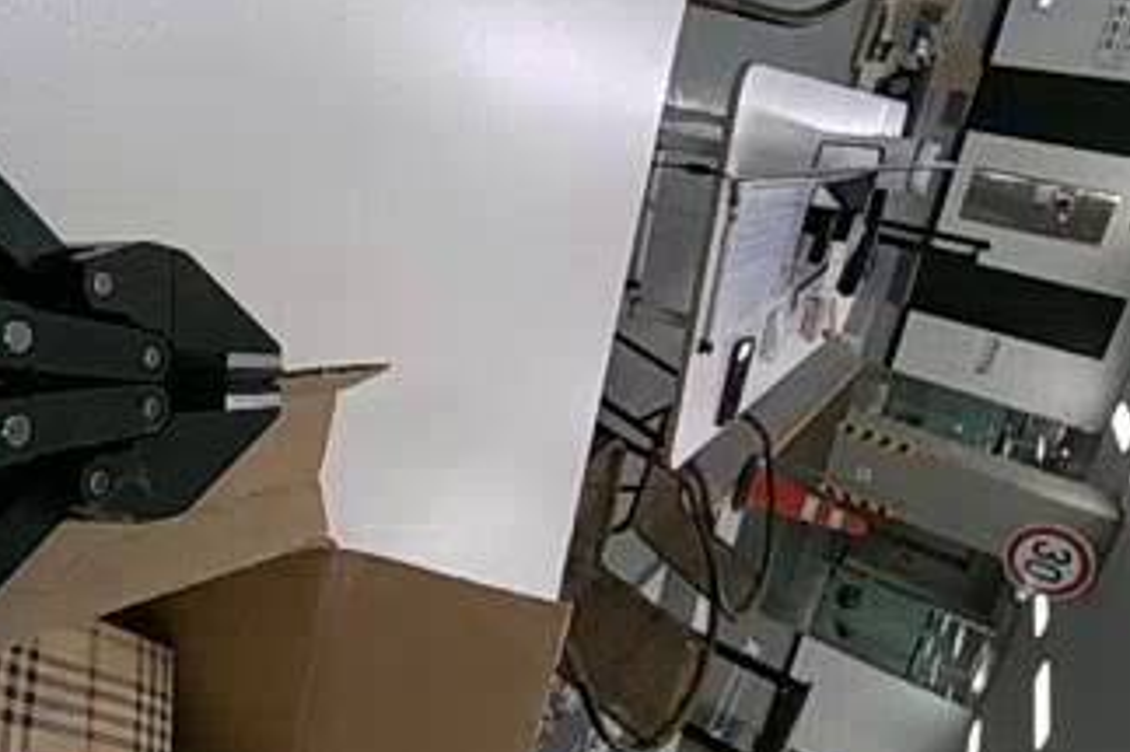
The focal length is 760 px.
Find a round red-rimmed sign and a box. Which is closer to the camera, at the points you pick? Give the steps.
Round red-rimmed sign: pixel (1051, 550), depth ~ 429.0 cm
Box: pixel (365, 669), depth ~ 24.4 cm
Depths: 24.4 < 429.0
Answer: box
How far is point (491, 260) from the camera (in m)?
0.42
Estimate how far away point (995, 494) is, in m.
7.29
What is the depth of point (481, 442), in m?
0.48
